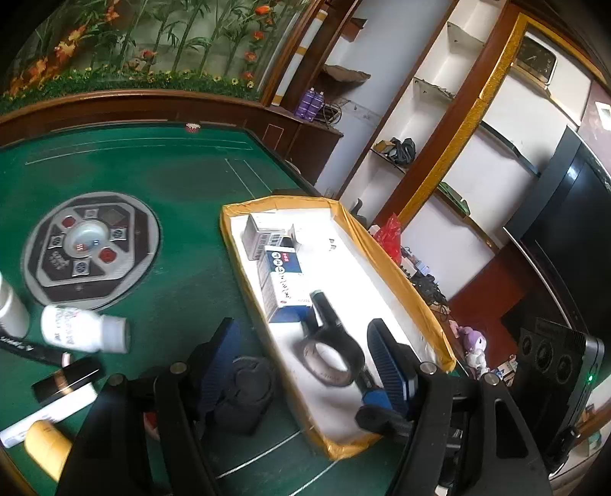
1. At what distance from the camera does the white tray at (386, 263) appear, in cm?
approx. 29.4 cm
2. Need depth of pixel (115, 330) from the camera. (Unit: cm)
approx. 11.8 cm
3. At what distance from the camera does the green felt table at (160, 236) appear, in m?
approx. 0.224 m
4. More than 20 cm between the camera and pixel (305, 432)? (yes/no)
no
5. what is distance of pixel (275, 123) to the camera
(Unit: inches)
approx. 45.1 in
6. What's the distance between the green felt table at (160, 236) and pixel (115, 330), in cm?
approx. 13.2 cm
